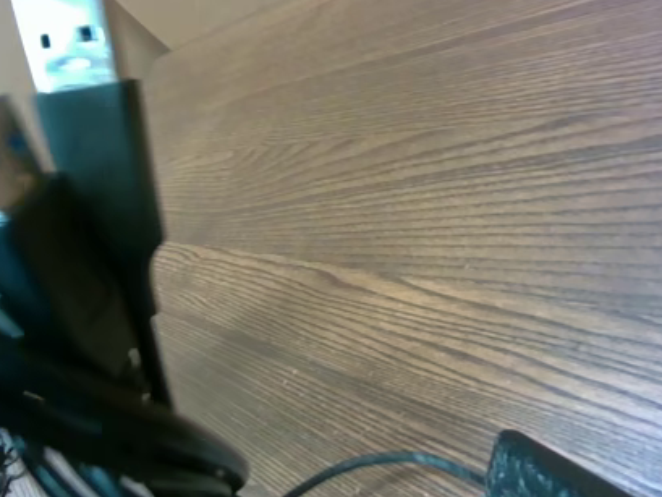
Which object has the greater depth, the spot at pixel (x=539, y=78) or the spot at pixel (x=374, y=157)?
the spot at pixel (x=374, y=157)
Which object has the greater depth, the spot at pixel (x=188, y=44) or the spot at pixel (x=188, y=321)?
the spot at pixel (x=188, y=44)
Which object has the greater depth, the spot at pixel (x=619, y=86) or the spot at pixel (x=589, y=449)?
the spot at pixel (x=619, y=86)
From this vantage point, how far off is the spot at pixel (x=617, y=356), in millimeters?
259 millimetres
